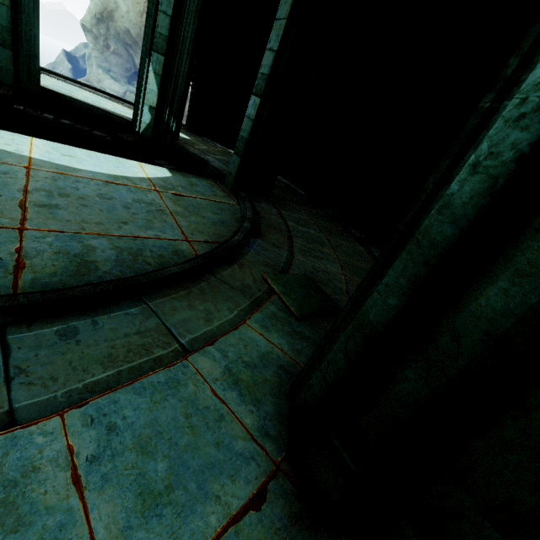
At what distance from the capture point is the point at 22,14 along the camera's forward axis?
5957 millimetres

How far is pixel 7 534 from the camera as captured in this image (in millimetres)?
1034

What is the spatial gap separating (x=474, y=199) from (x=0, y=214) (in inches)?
146

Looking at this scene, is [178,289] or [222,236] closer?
[178,289]

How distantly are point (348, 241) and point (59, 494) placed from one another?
239 inches

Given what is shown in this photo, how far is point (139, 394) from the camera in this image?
1649 millimetres

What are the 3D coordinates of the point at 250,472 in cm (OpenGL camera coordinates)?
(-11, -115, -153)

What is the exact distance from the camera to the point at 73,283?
2238mm

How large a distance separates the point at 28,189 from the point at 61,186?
38cm

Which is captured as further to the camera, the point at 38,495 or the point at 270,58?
the point at 270,58

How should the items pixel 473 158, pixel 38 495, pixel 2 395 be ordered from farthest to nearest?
pixel 2 395
pixel 38 495
pixel 473 158

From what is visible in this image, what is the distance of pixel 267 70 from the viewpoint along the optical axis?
511 centimetres

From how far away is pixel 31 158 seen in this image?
3789 millimetres

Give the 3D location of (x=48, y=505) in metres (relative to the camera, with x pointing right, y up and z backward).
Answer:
(-0.93, -0.99, -1.13)

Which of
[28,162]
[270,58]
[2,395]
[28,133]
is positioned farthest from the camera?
[28,133]

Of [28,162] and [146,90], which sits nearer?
[28,162]

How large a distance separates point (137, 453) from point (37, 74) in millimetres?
9296

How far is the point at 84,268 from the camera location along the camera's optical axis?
2430 millimetres

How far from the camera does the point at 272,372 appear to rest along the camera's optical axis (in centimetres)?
219

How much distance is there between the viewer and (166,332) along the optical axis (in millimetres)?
2109

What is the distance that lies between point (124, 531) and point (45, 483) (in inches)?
16.0

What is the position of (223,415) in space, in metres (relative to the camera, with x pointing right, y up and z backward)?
(-0.30, -0.94, -1.74)

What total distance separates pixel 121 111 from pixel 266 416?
10.3 m
